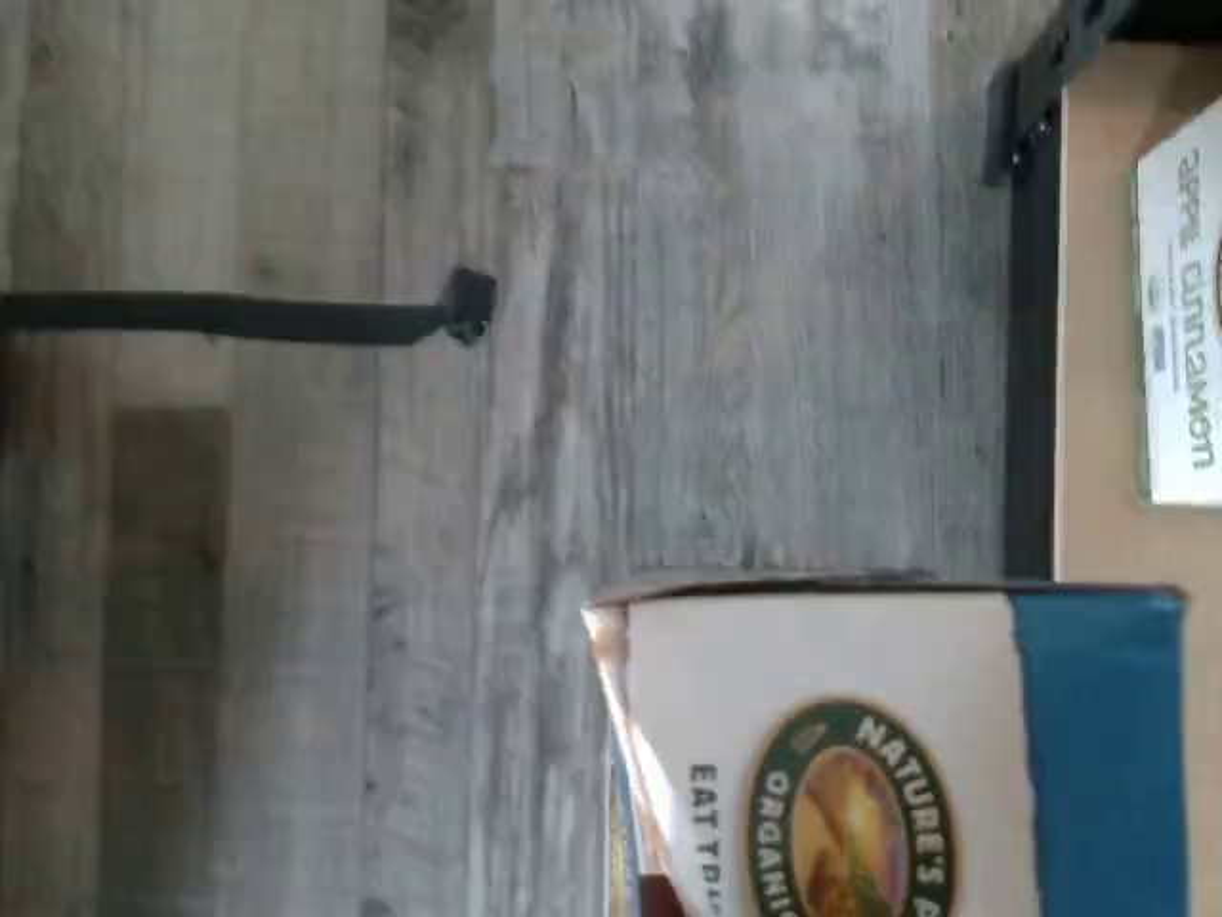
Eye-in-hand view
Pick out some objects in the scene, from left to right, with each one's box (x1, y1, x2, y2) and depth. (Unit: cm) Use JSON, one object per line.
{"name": "black metal shelf", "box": [985, 0, 1222, 579], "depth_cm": 47.6}
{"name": "white cereal box", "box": [1134, 103, 1222, 506], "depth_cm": 38.7}

